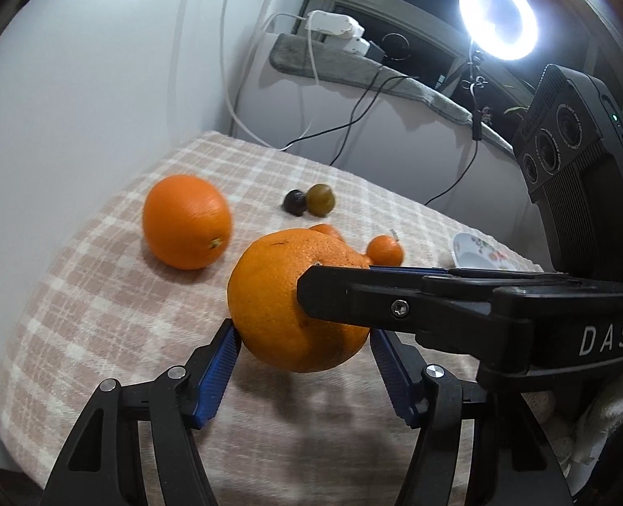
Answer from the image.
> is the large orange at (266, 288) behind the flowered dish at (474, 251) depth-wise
No
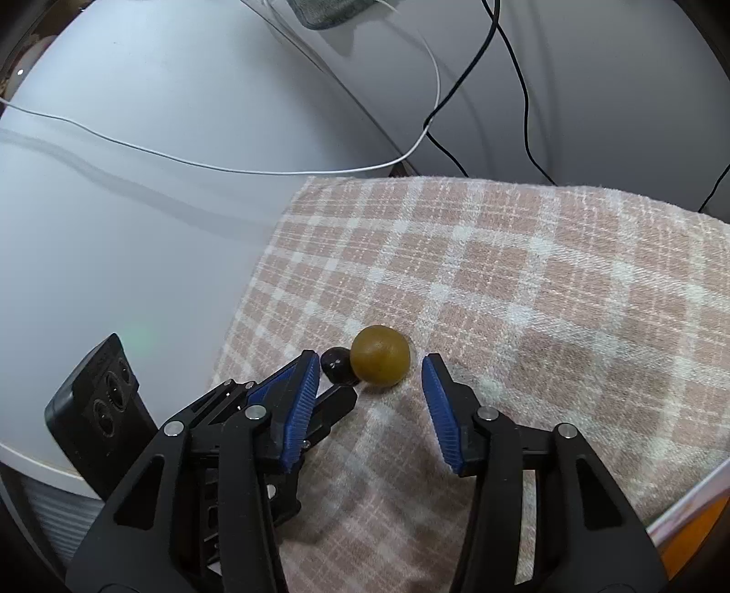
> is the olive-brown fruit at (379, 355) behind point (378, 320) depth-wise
No
